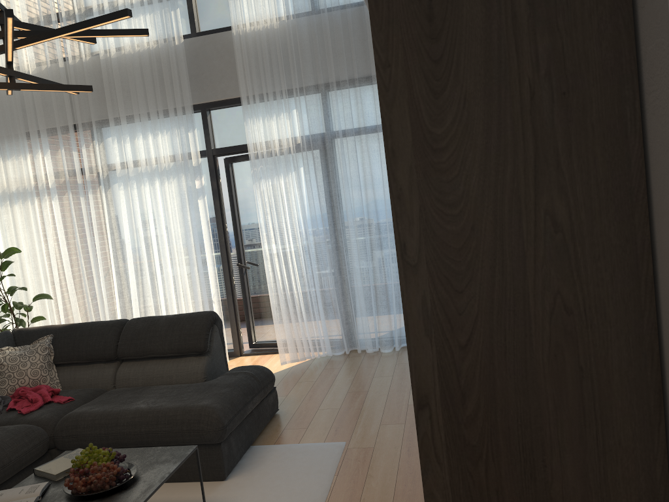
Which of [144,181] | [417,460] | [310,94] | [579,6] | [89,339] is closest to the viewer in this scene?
[579,6]

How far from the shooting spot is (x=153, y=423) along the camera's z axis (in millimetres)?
3077

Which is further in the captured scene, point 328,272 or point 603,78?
point 328,272

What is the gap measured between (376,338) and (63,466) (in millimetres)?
3126

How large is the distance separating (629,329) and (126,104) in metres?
5.47

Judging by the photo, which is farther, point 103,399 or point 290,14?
point 290,14

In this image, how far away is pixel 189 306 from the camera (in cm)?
557

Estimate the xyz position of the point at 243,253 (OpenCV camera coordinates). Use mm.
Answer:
(-930, 30, 5911)

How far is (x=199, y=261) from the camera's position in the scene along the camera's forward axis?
547 centimetres

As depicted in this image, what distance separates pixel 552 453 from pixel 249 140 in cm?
475

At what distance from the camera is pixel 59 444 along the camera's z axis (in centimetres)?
319

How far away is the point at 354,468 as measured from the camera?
304 cm

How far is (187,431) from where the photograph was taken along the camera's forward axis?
3.03m

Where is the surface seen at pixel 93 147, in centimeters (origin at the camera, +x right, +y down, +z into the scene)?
(-237, -102, 569)

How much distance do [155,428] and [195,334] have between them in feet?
2.75

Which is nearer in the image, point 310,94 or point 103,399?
point 103,399

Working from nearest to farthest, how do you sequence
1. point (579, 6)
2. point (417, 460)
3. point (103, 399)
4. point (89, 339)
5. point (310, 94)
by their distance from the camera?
1. point (579, 6)
2. point (417, 460)
3. point (103, 399)
4. point (89, 339)
5. point (310, 94)

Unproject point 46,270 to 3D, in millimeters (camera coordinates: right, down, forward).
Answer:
(-2873, 192, 5784)

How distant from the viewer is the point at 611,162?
0.73m

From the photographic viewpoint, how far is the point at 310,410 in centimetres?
400

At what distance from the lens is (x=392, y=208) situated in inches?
30.9

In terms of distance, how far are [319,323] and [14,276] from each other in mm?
2956

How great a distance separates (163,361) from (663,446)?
11.5ft
